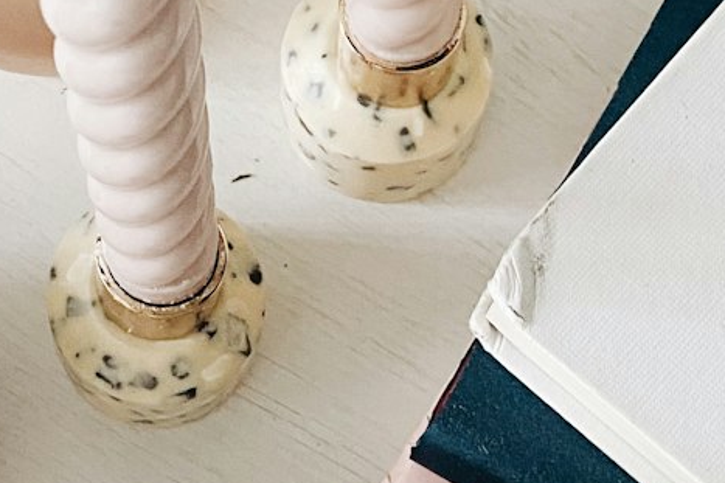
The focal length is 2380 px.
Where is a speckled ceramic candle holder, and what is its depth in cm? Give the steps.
Pixel: (382, 101)
Opposite edges: (284, 58), (471, 143)
Apparent size = √((471 − 284)² + (143 − 58)²) = 205 px
Real size ≈ 3.9 cm
Depth = focal length × real size ÷ apparent size = 2380 × 3.9 ÷ 205 = 45.3 cm
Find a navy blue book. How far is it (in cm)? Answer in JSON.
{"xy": [578, 471], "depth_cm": 42.9}
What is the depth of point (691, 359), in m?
0.41
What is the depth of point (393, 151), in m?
0.46
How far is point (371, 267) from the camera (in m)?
0.48
